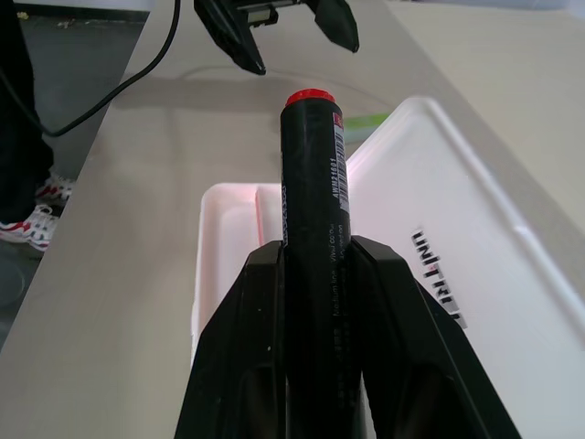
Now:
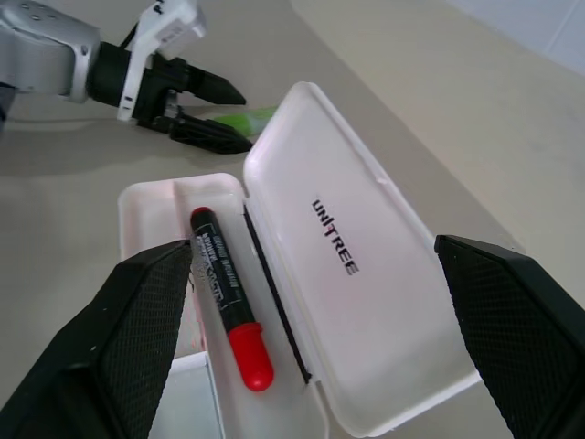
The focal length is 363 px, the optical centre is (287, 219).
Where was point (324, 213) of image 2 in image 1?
[427, 250]
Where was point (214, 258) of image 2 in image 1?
hidden
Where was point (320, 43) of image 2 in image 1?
[425, 56]
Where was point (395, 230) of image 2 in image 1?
[525, 291]
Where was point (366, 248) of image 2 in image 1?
[480, 303]
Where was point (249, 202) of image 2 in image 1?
hidden
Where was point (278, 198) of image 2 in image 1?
[369, 221]
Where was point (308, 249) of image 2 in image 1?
hidden
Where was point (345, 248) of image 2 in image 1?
[450, 296]
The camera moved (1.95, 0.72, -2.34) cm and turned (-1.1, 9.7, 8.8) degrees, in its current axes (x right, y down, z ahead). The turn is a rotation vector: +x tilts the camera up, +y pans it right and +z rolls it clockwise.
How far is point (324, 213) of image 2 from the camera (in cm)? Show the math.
Same point in image 1: (427, 250)
Lens distortion: small
Without the rotation = (427, 250) rotated by (1.1, -9.7, -8.8) degrees = (363, 226)
Parallax in x = 363 - 324 = 39 px
Pixels from centre = 363 - 287 = 76 px
Depth = (focal length × move right - pixels from centre × move ahead) / parallax = (363 × 1.95 - 76 × (-2.34)) / 39 = (707.85 - (-177.84)) / 39 = 885.69 / 39 = 22.7 cm
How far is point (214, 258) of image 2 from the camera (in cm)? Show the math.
Same point in image 1: hidden, so can't triangulate
Estimated depth ≈ 24.0 cm
